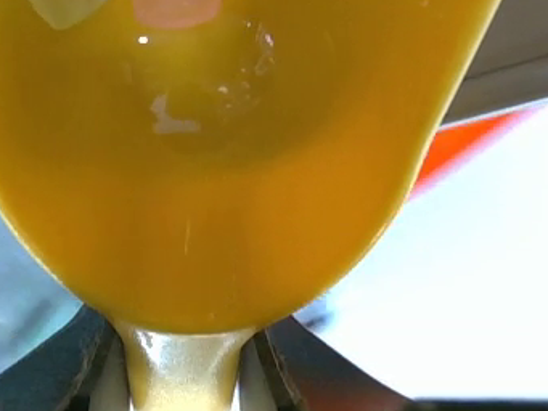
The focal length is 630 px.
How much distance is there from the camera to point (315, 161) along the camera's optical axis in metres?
0.09

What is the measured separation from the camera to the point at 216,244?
9.2 cm

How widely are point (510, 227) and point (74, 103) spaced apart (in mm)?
585

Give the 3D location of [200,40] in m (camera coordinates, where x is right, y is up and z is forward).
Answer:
(-0.010, 0.023, 0.085)

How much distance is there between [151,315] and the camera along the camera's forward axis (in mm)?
90

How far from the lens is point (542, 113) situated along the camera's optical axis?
0.57 m

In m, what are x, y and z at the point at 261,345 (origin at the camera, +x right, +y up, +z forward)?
(-0.002, -0.022, 0.101)

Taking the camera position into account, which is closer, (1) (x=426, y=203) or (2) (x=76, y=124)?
(2) (x=76, y=124)

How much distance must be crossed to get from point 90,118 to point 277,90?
2.7 cm

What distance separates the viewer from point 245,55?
0.284ft

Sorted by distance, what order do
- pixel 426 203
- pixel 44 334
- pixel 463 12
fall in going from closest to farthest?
pixel 463 12, pixel 44 334, pixel 426 203

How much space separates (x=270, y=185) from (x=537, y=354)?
60.5cm

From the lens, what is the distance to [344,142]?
8.8cm

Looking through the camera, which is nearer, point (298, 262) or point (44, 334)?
point (298, 262)

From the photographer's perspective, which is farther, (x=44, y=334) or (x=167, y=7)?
(x=44, y=334)

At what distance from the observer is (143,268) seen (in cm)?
9.0

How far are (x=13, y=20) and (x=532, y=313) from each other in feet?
2.04

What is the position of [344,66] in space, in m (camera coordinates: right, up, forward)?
(0.009, 0.018, 0.084)

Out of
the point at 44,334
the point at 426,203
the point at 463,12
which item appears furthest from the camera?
the point at 426,203

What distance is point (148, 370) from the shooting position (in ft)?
0.35

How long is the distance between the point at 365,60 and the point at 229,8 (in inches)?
0.76

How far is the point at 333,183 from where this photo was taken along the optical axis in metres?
0.09
